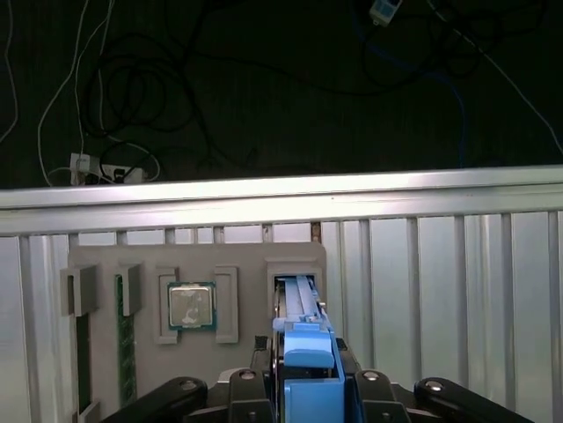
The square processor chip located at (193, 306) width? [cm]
The square processor chip located at (193, 306): about 3.7 centimetres.
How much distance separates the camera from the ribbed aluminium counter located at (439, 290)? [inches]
Depth: 11.5 inches.
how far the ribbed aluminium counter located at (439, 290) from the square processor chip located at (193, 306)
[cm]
My estimate is 20.3 centimetres.
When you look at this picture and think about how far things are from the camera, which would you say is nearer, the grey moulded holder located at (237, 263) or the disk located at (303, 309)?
It looks like the disk is nearer.
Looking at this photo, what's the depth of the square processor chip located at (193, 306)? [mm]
About 269 millimetres.
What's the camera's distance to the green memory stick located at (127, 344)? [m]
I'd estimate 0.274 metres.
